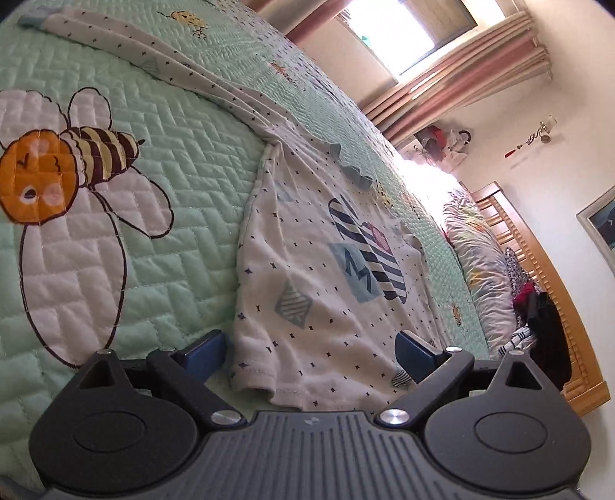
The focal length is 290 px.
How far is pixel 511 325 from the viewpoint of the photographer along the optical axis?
0.872 m

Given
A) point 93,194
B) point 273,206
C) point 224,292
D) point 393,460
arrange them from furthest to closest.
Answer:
point 273,206
point 224,292
point 93,194
point 393,460

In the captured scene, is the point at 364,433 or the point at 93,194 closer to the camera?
the point at 364,433

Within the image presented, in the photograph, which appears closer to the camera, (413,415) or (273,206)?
(413,415)

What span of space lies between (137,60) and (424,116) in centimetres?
259.6

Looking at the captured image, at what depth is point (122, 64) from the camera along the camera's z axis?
17.8cm

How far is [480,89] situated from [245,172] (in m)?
2.804

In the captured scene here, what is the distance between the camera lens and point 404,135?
229.2 centimetres

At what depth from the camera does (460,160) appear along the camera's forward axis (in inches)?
91.77

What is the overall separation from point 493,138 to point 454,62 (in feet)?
2.670

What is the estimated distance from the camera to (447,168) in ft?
7.736

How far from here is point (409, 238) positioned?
54.1 cm

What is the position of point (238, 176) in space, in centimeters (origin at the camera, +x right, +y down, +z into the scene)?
(-6.3, -7.8, 23.6)

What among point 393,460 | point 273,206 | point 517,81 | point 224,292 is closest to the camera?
point 393,460

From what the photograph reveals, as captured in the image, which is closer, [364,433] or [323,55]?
[364,433]

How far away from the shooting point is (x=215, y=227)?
18.1 cm

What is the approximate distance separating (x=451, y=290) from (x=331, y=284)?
0.631m

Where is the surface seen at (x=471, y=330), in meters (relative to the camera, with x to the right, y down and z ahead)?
(0.469, 0.188, 0.734)

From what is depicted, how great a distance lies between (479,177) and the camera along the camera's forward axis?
2125 millimetres

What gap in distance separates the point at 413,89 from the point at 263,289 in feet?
8.644

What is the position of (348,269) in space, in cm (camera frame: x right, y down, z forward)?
(3.8, 0.3, 29.2)

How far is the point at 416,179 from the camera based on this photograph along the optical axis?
1.674 meters

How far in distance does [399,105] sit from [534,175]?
51.76 inches
